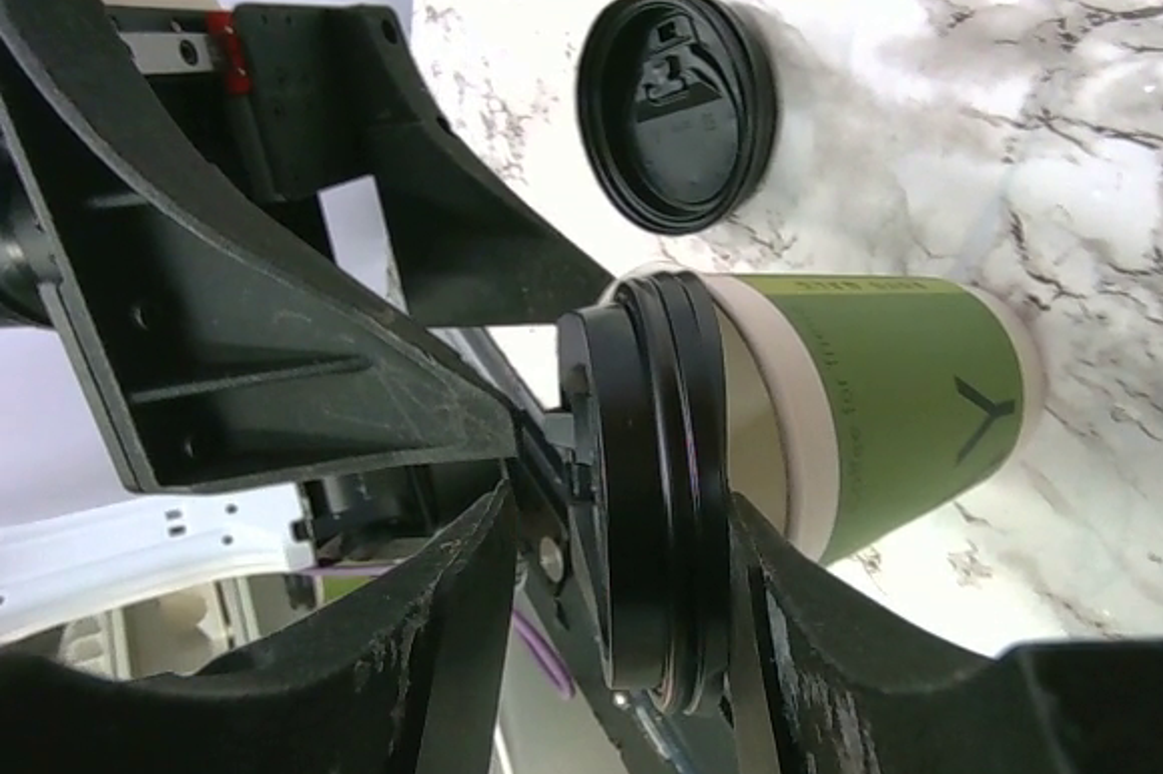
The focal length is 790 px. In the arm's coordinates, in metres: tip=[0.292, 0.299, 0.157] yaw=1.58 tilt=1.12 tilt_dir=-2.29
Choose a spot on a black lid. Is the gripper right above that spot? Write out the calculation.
Black lid: at (674, 93)
Where the gripper would land: (1004, 416)
Error right in the picture ≈ -0.150 m
Error up in the picture ≈ 0.103 m
Picture right, in the arm's axes = (cos(yaw), sin(yaw)) = (cos(1.58), sin(1.58)) = (-0.009, 1.000)
Picture up, in the arm's axes = (-sin(yaw), cos(yaw)) = (-1.000, -0.009)
Move = error right * picture right + error up * picture up = -0.150 * (-0.009, 1.000) + 0.103 * (-1.000, -0.009) = (-0.102, -0.151) m
Goal = tip + move = (0.292, 0.299) + (-0.102, -0.151) = (0.190, 0.148) m
Length of the move = sqrt((-0.102)^2 + (-0.151)^2) = 0.182 m
Lined up (within 0.02 m)? 0.182 >= 0.02, so no
